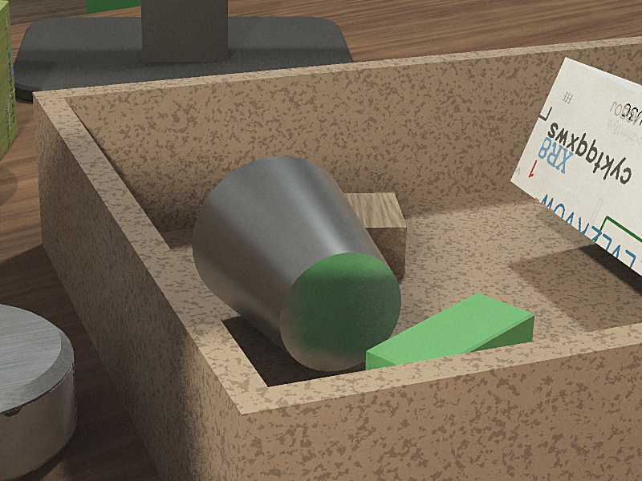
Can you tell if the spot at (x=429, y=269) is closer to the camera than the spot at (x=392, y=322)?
No
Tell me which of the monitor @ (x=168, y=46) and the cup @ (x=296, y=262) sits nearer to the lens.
The cup
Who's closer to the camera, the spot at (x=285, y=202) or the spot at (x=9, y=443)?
The spot at (x=9, y=443)
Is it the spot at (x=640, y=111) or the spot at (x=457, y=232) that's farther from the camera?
The spot at (x=457, y=232)
